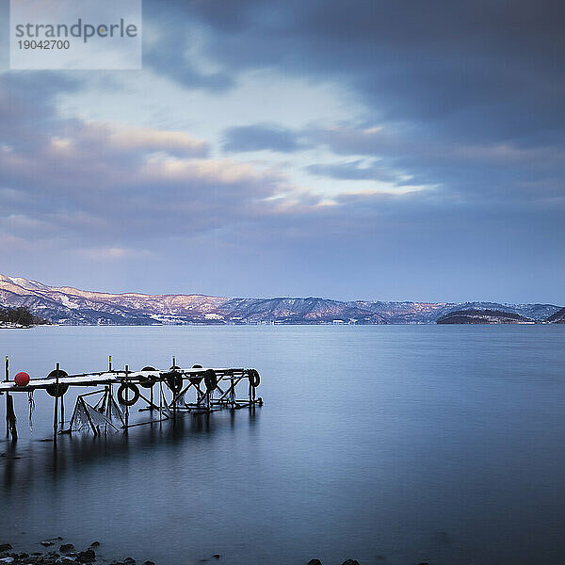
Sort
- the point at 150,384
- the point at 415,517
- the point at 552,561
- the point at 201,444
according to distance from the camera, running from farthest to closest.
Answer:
the point at 150,384 > the point at 201,444 > the point at 415,517 > the point at 552,561

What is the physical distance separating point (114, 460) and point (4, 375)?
5344cm

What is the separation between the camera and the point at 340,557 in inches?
675

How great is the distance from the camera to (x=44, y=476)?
24.4m

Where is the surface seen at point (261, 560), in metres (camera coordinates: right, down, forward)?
(-0.55, 7.19, 16.86)

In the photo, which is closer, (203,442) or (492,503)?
(492,503)

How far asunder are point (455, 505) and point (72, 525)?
40.3 feet

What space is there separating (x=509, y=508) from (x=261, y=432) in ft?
54.6

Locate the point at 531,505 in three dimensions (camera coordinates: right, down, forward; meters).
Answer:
(8.40, 7.51, 22.02)

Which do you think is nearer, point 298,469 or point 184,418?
point 298,469

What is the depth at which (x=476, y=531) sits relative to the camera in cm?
1936

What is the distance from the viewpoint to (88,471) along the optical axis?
2556cm

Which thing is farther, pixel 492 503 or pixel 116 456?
pixel 116 456

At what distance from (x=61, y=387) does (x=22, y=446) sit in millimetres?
3617

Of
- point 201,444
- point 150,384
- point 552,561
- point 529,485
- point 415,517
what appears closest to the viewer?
point 552,561

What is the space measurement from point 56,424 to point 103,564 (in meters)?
16.9

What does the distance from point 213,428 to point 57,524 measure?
17787mm

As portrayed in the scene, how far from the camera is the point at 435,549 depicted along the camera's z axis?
58.6 feet

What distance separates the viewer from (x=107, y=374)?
128 ft

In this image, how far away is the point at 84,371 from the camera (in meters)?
77.8

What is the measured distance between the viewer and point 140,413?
41906 millimetres

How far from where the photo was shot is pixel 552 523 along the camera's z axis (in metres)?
20.1

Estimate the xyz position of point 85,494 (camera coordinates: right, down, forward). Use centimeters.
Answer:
(-675, 726, 2231)
